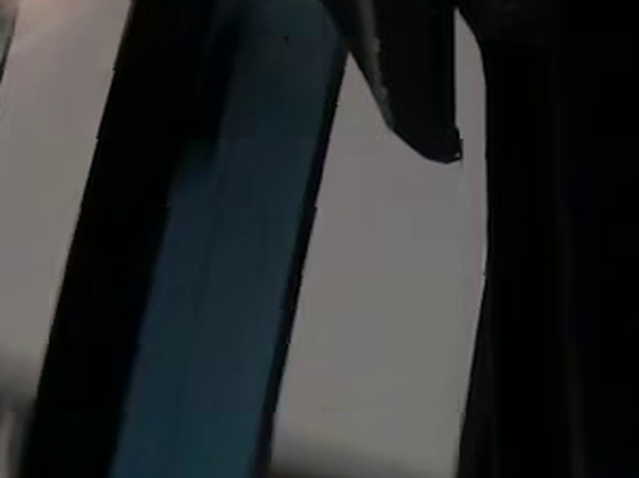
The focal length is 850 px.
The point at [390, 99] has a depth from the camera of 8.2 centimetres.
The depth of the point at [413, 92] is 8.0 centimetres.
The camera depth at the point at [349, 1] is 7.2 centimetres.
From where the picture was taken, the point at [398, 45] is about 7.4 centimetres away.
